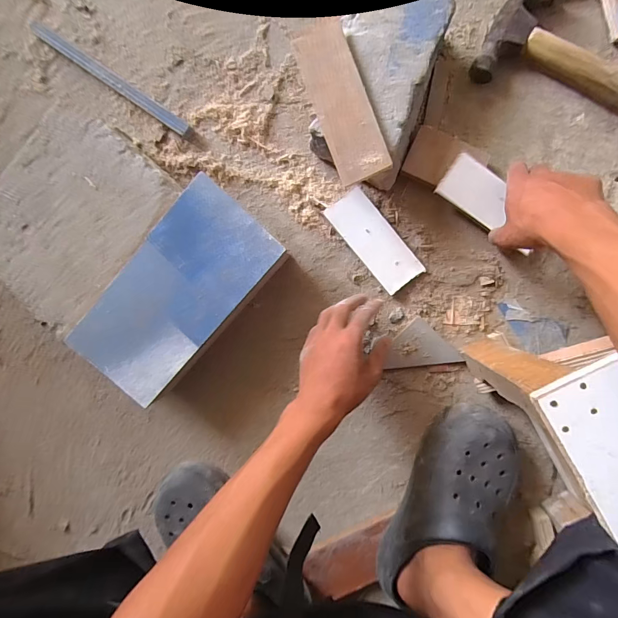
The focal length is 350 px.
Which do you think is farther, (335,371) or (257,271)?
(257,271)

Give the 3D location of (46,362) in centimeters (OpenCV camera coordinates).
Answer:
(-39.6, 8.1, 53.5)

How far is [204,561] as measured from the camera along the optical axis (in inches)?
9.84

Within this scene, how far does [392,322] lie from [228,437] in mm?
292

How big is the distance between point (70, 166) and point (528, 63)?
1.934ft

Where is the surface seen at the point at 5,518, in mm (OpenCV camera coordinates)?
(-474, 326, 552)

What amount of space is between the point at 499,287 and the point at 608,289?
0.230 m

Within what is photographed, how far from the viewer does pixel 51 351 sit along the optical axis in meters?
0.532

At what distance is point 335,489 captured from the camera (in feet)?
1.674

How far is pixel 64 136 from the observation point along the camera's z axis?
1.424 feet

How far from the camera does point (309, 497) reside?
517 mm

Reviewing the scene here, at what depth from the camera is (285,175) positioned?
0.484 m

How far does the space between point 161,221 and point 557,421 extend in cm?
44.3

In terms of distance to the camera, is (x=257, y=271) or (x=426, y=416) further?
(x=426, y=416)

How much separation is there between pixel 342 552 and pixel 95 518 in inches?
14.89

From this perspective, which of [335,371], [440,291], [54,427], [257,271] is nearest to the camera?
[335,371]

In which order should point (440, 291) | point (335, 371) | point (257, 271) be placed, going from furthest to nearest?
point (440, 291) > point (257, 271) > point (335, 371)

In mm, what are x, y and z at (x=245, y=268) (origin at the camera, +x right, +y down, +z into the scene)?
(-76, -48, 422)

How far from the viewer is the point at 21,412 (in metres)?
0.541

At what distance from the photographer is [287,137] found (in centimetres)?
48.2

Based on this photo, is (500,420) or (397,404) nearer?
(500,420)

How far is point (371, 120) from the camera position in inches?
15.32

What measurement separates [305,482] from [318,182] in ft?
1.406
